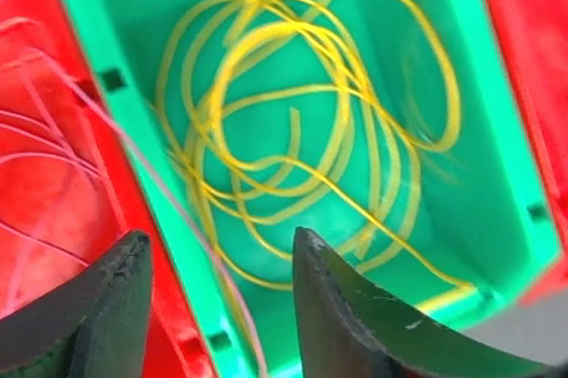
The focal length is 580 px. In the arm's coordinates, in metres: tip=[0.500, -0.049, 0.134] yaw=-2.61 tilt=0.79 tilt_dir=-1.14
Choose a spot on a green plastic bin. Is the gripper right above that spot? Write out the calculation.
Green plastic bin: at (484, 228)
Spot straight below the gripper: (199, 199)
Offset right in the picture ≈ 0.104 m
Offset up in the picture ≈ -0.008 m
Picture right, in the arm's axes = (cos(yaw), sin(yaw)) = (cos(-2.61), sin(-2.61)) = (-0.862, -0.507)
Picture up, in the arm's axes = (-sin(yaw), cos(yaw)) = (0.507, -0.862)
Move = offset right × picture right + offset up × picture up = 0.104 × (-0.862, -0.507) + (-0.008) × (0.507, -0.862) = (-0.094, -0.046) m
Goal = tip + move = (0.500, -0.049) + (-0.094, -0.046) = (0.406, -0.095) m
Length of the move = √((-0.094)² + (-0.046)²) = 0.105 m
Lined up (within 0.02 m)? 0.105 ≥ 0.02, so no
